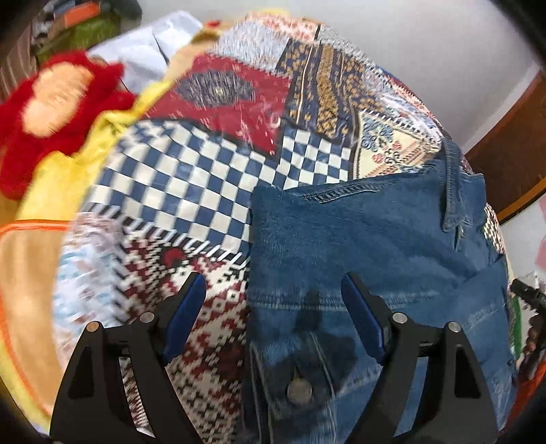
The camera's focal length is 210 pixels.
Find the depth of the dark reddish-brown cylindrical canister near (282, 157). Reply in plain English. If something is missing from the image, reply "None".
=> None
